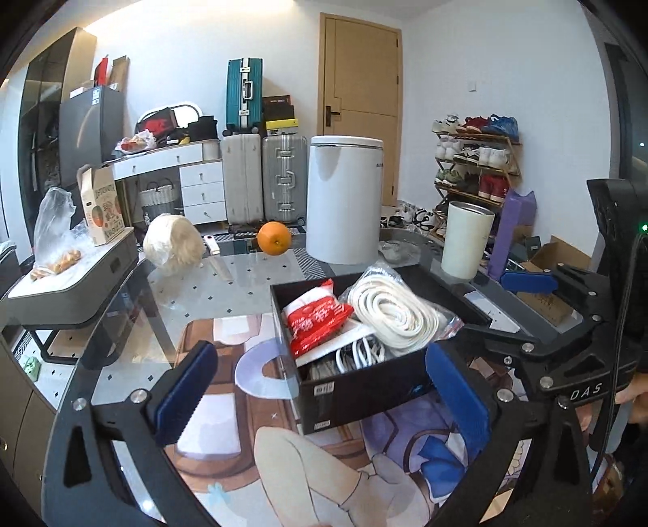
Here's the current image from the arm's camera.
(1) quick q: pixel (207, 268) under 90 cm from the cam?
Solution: Yes
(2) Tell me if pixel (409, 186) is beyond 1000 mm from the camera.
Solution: Yes
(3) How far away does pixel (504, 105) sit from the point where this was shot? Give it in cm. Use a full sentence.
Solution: The camera is separated from pixel (504, 105) by 110 cm.
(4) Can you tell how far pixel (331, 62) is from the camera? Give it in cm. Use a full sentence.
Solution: The distance from the camera to pixel (331, 62) is 179 cm.
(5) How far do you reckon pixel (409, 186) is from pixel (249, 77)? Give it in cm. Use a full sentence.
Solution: A string stretched from pixel (409, 186) to pixel (249, 77) would measure 186 cm.
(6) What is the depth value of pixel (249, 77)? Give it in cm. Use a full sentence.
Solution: The distance between the lens and pixel (249, 77) is 138 cm.
